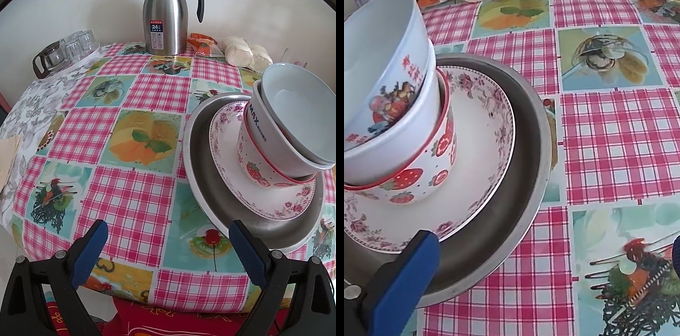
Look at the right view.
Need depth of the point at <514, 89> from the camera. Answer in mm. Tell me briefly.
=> The point at <514, 89> sits 231 mm from the camera.
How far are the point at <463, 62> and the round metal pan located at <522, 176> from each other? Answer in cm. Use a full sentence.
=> The point at <463, 62> and the round metal pan located at <522, 176> sit about 14.0 cm from each other.
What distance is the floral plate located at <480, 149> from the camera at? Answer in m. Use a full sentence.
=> The z-distance from the camera to the floral plate located at <480, 149> is 0.239 m.
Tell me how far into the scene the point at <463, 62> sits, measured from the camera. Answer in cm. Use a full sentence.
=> The distance between the lens and the point at <463, 62> is 26.4 cm.
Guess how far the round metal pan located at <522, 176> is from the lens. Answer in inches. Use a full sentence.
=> Measured from the camera, the round metal pan located at <522, 176> is 7.8 in away.
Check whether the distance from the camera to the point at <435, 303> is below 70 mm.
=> no
